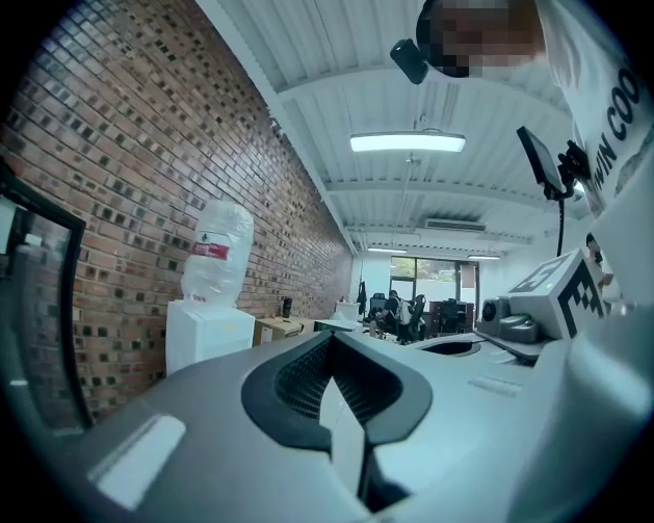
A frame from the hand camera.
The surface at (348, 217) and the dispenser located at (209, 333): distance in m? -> The distance is about 3.73 m.
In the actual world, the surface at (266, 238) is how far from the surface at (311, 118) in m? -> About 1.55 m apart.
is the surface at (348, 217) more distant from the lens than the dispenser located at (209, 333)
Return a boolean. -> True
